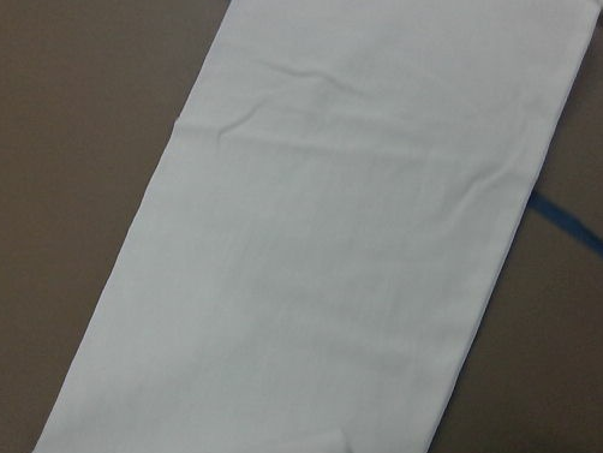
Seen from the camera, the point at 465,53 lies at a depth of 12.7 inches.
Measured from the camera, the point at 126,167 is 12.2 inches away.
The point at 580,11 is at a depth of 12.8 inches.
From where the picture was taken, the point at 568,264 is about 11.2 inches away.
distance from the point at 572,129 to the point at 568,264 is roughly 3.4 inches
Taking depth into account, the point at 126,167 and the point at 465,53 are 8.0 inches apart.
